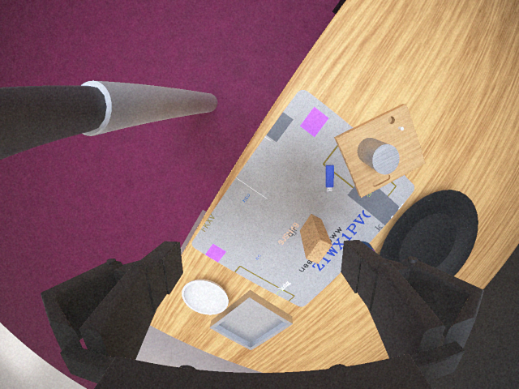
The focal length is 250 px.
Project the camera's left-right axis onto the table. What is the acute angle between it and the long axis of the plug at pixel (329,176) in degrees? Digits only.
86
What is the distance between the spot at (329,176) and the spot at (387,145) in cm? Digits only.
10.4
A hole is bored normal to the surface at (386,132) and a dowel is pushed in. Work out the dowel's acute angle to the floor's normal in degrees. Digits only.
0
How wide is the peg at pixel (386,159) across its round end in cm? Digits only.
3.9
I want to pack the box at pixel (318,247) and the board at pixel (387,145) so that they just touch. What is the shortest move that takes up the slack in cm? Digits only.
7.1
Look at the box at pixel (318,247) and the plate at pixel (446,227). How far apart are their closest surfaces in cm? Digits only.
11.5
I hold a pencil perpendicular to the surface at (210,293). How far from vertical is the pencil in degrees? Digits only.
0
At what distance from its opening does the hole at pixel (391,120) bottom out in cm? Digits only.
1.1
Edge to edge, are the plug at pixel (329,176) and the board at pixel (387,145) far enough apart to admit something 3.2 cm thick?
No
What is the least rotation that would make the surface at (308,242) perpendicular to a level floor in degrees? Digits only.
0
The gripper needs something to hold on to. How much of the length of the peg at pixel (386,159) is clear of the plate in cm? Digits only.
5.8
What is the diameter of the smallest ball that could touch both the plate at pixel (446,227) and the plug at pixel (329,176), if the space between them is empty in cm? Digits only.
12.2
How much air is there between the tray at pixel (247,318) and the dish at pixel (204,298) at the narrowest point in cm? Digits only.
1.1
